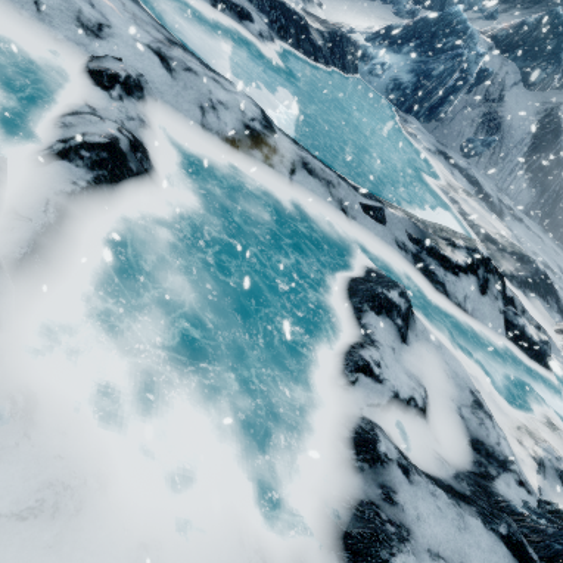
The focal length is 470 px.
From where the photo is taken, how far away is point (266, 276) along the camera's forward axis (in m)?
6.71

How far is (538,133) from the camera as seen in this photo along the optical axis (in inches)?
1298

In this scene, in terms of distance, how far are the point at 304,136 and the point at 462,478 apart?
8.85 metres

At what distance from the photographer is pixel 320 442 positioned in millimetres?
5098

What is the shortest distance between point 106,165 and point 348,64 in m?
22.3

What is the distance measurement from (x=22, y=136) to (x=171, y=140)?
2555mm

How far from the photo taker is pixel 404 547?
441 cm

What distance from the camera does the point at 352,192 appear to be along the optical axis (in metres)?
10.4

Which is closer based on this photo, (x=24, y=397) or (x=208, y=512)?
(x=24, y=397)

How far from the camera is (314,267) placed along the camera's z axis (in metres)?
7.89

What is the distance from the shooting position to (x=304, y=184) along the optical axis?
9059 mm

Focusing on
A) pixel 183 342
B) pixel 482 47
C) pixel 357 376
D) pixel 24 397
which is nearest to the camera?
pixel 24 397

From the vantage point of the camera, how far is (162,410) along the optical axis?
4045mm

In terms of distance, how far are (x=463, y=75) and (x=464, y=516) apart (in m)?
30.5

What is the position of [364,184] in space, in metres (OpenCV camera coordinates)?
(2.19, -2.70, 13.27)

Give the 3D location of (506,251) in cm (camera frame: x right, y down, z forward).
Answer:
(780, -118, 1817)

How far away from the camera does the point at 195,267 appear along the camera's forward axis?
5.57 m

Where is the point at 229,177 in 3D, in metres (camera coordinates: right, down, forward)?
(-0.88, -1.71, 7.51)

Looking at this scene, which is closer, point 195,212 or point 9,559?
point 9,559

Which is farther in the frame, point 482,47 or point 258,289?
point 482,47

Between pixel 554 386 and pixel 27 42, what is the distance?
1326cm

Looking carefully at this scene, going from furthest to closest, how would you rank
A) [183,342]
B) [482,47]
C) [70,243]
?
[482,47] → [183,342] → [70,243]

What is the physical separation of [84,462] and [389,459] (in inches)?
127
